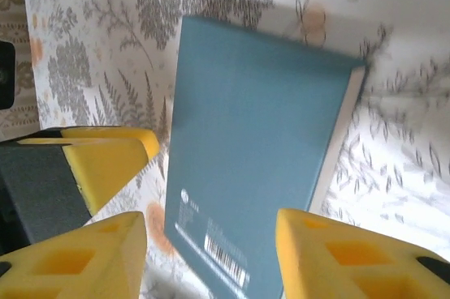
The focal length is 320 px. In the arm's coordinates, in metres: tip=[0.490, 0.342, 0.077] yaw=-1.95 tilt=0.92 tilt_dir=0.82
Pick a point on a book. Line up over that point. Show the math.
Book: at (253, 154)
Where the gripper would land: (301, 184)
Gap right in the picture ≈ -0.024 m
Gap up in the picture ≈ 0.007 m
Picture right, in the arm's axes = (cos(yaw), sin(yaw)) = (cos(-1.95), sin(-1.95)) = (-0.370, -0.929)
Picture up, in the arm's axes = (-sin(yaw), cos(yaw)) = (0.929, -0.370)
Move = gap right × picture right + gap up × picture up = -0.024 × (-0.370, -0.929) + 0.007 × (0.929, -0.370) = (0.015, 0.020) m
New position = tip + move = (0.490, 0.342) + (0.015, 0.020) = (0.505, 0.362) m
Length of the move = √(0.015² + 0.020²) = 0.025 m
Lined up before moving (within 0.02 m)? 0.025 ≥ 0.02, so no
